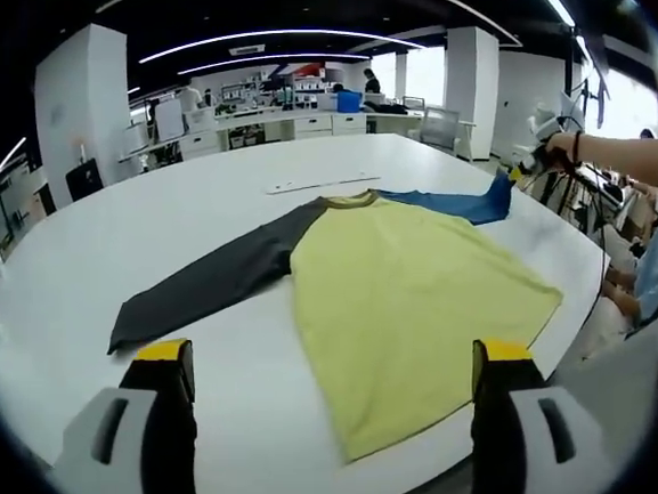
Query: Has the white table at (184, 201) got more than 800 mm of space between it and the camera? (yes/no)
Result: No
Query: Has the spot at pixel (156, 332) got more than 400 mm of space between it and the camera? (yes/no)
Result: No
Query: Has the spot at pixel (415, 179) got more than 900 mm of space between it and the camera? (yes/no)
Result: No
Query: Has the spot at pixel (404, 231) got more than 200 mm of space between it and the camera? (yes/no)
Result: Yes
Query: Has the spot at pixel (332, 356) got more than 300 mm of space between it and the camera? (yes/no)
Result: No
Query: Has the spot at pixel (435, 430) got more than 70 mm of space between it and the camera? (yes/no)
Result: Yes
